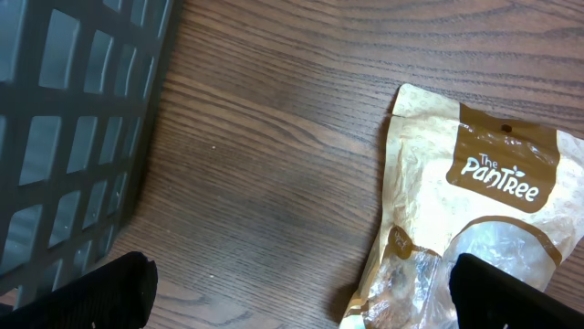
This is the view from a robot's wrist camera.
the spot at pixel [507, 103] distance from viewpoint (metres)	0.212
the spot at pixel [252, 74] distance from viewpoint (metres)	0.220
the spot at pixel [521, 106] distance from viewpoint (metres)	0.212
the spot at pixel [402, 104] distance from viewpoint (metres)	0.213
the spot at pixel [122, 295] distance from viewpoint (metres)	0.080
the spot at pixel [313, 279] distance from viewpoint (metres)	0.237
